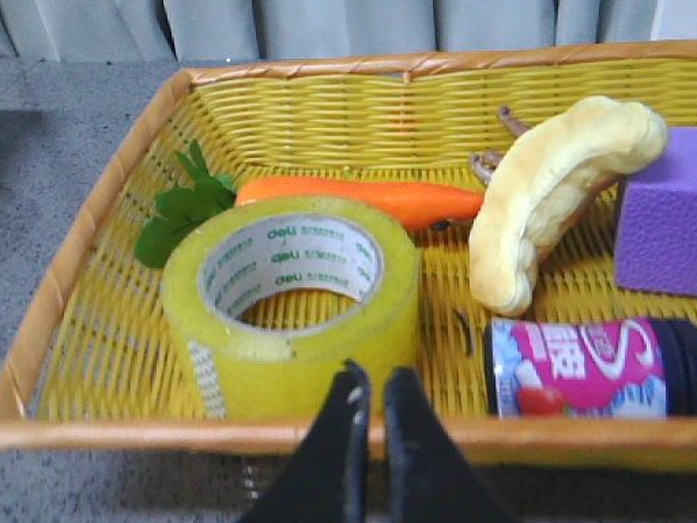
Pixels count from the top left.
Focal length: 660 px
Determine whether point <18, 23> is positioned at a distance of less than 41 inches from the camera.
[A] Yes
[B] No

A

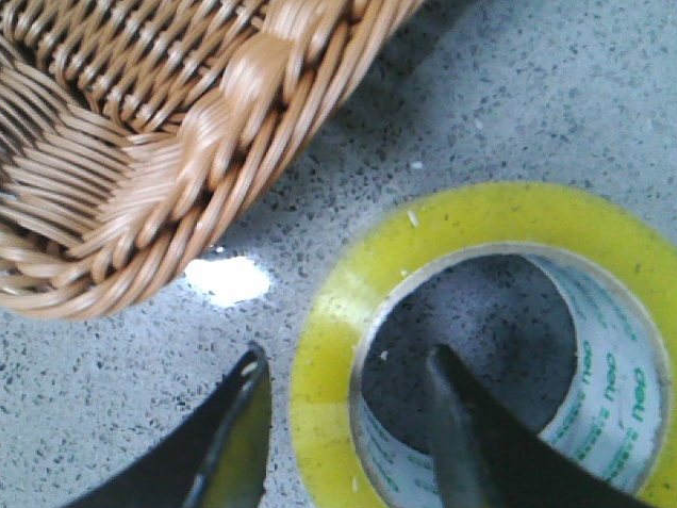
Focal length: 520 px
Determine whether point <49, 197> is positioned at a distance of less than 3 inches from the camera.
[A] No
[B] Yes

A

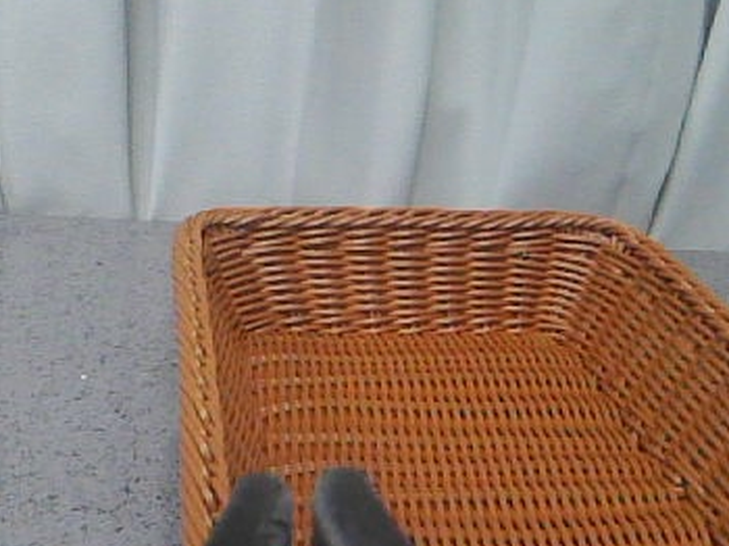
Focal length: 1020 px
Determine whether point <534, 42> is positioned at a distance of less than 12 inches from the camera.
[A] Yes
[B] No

B

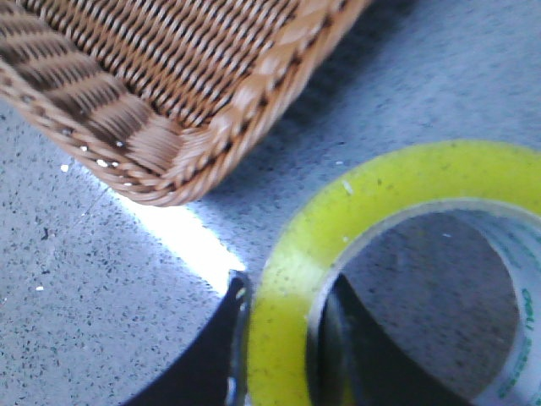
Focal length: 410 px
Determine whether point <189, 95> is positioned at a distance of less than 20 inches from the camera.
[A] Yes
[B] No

A

